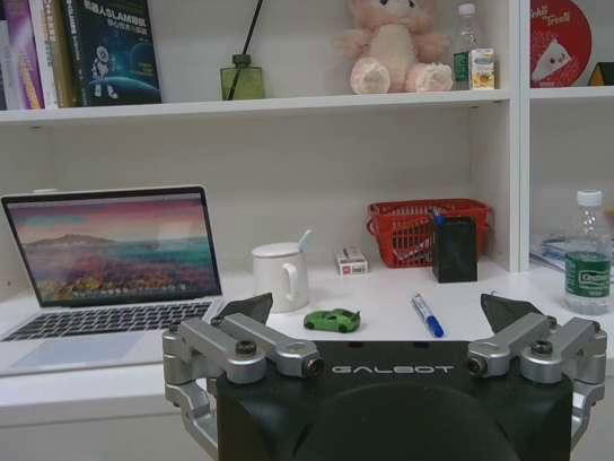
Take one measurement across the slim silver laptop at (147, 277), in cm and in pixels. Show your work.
Real span ~ 29.5 cm
Edge pixels: (32, 283), (218, 274)
Span in pixels = sqrt((218 - 32)**2 + (283 - 274)**2) = 186 px
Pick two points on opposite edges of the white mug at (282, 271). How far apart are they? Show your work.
Real span ~ 8.4 cm
Edge pixels: (253, 271), (306, 271)
Span in pixels = 306 - 253 = 53 px
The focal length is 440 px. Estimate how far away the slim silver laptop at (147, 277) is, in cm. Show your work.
Depth = focal length * real span / span in pixels = 440 * 29.5 / 186 = 69.8 cm
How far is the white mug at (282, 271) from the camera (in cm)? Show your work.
Depth = focal length * real span / span in pixels = 440 * 8.4 / 53 = 69.7 cm
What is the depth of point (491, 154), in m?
0.91
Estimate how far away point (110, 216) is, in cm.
67.3
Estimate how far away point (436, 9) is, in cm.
98.9
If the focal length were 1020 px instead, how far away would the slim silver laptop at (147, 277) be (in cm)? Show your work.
Depth = focal length * real span / span in pixels = 1020 * 29.5 / 186 = 161.8 cm
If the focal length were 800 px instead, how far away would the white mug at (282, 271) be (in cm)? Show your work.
Depth = focal length * real span / span in pixels = 800 * 8.4 / 53 = 126.8 cm
